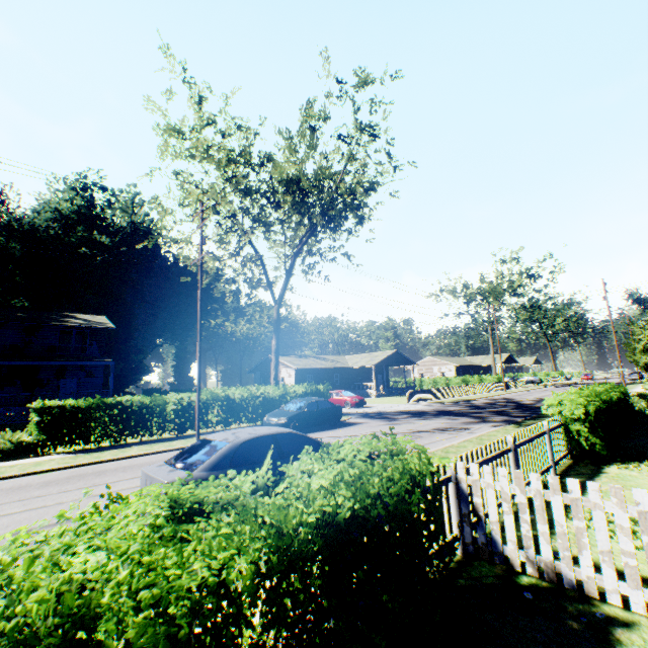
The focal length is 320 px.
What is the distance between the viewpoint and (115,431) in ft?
50.6

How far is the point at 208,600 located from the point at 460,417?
19.8 m

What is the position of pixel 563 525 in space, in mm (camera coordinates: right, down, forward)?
(2862, 2415, 3873)

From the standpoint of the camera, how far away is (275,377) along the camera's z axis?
24.0 meters

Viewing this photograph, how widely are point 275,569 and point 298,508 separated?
0.38 m

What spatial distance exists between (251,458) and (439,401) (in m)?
28.9

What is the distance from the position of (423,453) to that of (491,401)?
3070 cm

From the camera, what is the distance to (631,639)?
10.2 feet

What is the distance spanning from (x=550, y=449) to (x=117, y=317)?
53863 mm

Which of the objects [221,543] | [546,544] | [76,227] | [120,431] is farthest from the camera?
[76,227]

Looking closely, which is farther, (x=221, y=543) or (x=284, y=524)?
(x=284, y=524)

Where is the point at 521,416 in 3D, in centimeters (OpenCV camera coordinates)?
(1161, 543, 1900)

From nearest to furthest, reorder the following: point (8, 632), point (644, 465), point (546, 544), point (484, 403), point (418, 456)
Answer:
point (8, 632) < point (418, 456) < point (546, 544) < point (644, 465) < point (484, 403)

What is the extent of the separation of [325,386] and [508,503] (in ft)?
68.2

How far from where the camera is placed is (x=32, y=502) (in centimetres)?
789

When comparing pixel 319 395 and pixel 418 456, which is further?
pixel 319 395

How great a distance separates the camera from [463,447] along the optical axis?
11258mm

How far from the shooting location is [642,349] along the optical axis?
32.7 meters

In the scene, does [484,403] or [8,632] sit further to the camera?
[484,403]

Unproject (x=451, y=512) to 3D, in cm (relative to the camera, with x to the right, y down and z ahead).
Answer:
(189, 280, 481)

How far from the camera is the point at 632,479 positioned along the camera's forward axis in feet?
24.7

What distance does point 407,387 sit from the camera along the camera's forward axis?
50000 millimetres

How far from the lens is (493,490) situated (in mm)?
4469
